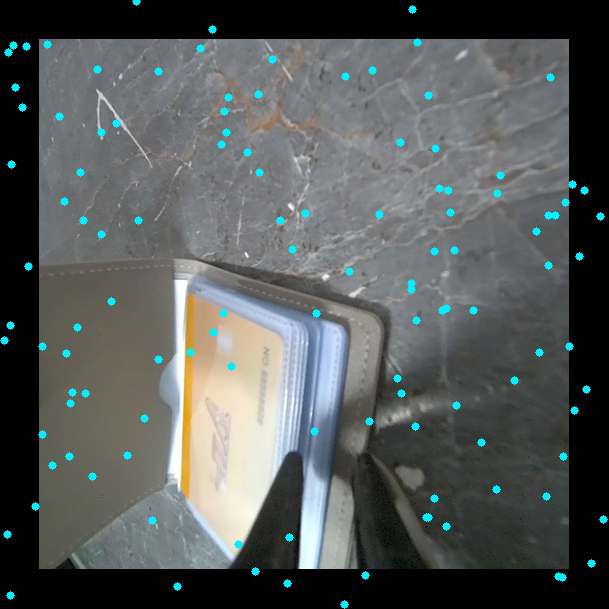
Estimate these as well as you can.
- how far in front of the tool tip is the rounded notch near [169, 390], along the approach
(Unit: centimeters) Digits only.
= 4.5
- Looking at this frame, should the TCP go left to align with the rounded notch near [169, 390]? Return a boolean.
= true
